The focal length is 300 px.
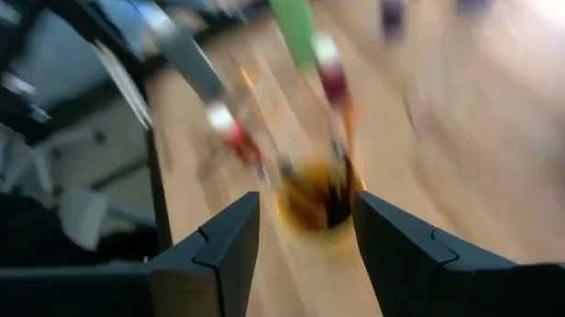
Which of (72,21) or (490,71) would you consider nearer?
(490,71)

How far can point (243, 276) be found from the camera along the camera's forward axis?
0.080m

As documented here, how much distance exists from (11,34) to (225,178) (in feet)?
1.543

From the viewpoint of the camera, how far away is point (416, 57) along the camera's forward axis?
42.3 cm

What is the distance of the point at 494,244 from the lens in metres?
0.292

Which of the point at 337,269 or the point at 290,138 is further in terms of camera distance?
the point at 290,138

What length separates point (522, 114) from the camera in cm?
34.1

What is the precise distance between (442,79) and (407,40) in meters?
0.089

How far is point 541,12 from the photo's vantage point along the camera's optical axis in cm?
39.3

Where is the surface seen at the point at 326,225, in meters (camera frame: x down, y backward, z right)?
(0.059, -0.262, 0.038)

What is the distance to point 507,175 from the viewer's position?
1.038ft

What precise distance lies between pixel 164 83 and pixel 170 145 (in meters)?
0.153

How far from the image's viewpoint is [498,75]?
1.219 ft

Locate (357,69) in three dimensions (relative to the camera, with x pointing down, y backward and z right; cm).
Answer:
(-13.5, -44.8, 11.3)

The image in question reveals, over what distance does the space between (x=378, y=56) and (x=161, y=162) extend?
376mm

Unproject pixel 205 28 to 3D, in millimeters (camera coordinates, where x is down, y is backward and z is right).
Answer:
(-256, -584, -151)

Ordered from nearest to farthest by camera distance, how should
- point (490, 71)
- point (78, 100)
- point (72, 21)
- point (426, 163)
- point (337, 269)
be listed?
point (337, 269) < point (426, 163) < point (490, 71) < point (72, 21) < point (78, 100)

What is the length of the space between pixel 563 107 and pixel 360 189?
0.270 meters

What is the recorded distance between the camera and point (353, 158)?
383mm

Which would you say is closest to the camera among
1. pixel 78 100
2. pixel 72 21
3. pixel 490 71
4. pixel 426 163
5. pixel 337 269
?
pixel 337 269

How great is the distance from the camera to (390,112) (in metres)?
0.397

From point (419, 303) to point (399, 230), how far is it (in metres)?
0.017

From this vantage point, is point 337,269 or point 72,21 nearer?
point 337,269
